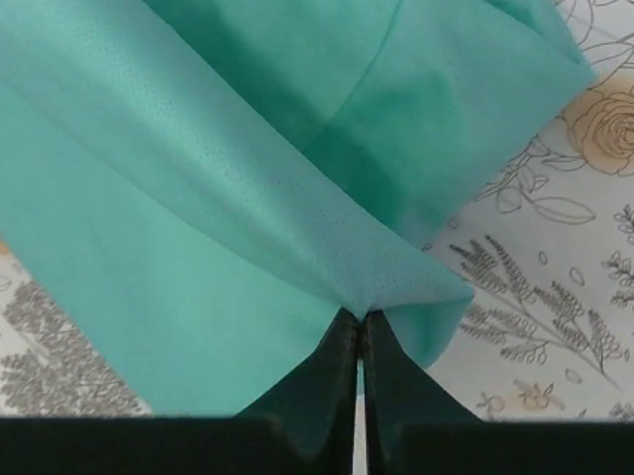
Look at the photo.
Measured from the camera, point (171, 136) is 5.3 inches away.
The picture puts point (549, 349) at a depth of 8.1 inches.
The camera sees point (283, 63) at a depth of 8.4 inches.
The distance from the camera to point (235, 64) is 8.7 inches.
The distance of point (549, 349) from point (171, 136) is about 5.9 inches.
